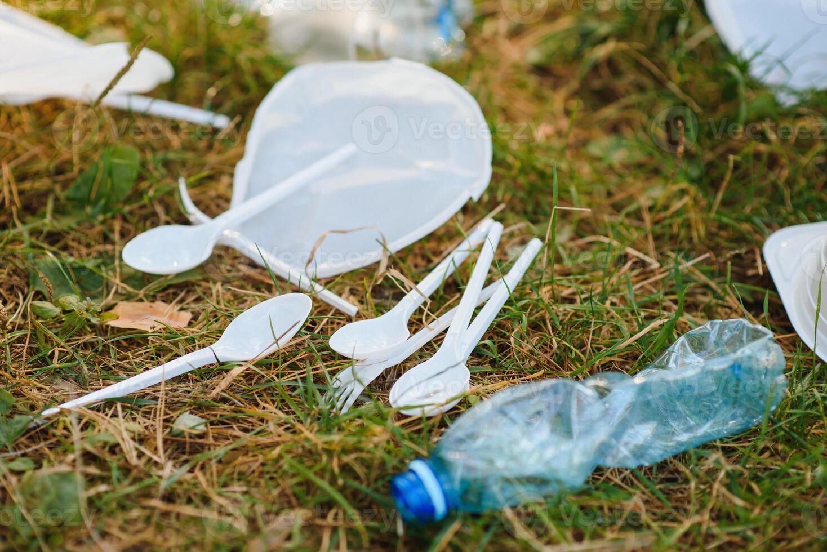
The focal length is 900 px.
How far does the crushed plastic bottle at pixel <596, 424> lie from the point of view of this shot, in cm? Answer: 42.6 cm
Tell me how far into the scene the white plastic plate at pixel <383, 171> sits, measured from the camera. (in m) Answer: 0.561 m
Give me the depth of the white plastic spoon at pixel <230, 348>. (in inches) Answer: 18.5 in
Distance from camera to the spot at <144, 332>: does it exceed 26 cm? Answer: yes
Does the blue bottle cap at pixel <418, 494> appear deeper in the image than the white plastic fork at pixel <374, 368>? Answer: no
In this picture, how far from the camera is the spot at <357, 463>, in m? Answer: 0.424 m
